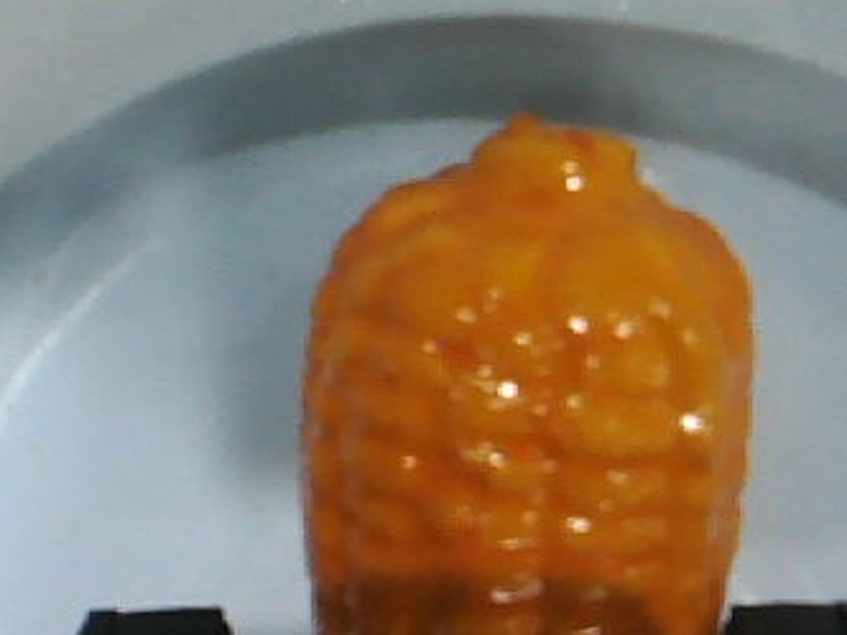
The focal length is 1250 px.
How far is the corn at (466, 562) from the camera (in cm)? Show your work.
Real span ≈ 3.8 cm
Opposite edges: (312, 562), (728, 562)
Span in pixels = 728 − 312 = 416 px
Distance from the camera = focal length × real span ÷ span in pixels = 1250 × 3.8 ÷ 416 = 11.4 cm
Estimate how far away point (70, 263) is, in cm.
15.4
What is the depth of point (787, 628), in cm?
10.8
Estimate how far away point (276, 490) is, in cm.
15.7
